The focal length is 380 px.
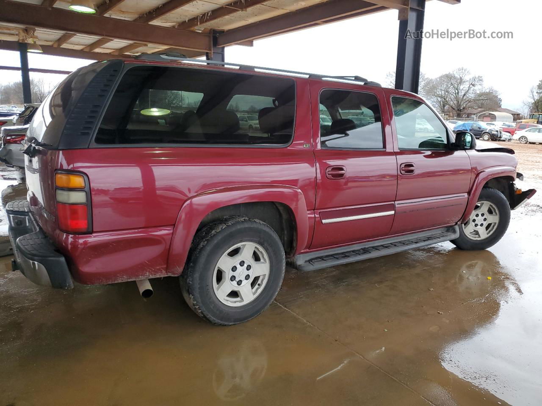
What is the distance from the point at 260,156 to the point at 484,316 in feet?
7.40

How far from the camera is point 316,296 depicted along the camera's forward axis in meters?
3.40

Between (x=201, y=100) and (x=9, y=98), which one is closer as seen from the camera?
(x=201, y=100)

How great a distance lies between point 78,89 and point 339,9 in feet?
19.4

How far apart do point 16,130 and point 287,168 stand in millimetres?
6219

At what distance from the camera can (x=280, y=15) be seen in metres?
8.25

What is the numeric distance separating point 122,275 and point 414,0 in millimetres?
6220

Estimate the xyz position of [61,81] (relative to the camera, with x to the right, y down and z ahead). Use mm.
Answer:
(-1572, -914, 2859)

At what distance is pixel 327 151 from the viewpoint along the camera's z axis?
3.08 meters

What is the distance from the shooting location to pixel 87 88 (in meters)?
2.28

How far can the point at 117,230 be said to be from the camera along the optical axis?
7.34ft

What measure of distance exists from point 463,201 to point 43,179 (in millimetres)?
3929

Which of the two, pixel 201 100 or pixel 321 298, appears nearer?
pixel 201 100

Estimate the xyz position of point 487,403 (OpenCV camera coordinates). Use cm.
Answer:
(123, 114, 217)

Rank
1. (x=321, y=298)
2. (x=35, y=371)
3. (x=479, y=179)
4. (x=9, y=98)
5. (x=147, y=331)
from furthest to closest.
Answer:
(x=9, y=98), (x=479, y=179), (x=321, y=298), (x=147, y=331), (x=35, y=371)

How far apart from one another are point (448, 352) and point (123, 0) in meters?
7.80

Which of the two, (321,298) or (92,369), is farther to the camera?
(321,298)

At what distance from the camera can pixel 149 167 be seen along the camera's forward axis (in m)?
2.26

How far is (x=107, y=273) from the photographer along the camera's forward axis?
90.2 inches

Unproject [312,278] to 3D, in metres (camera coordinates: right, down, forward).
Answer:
(0.41, 0.75, 3.80)

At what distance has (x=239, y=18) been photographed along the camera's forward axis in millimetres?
8562

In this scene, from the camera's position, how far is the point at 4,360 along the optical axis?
2.38 metres

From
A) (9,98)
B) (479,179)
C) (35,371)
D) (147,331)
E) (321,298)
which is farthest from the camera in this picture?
(9,98)
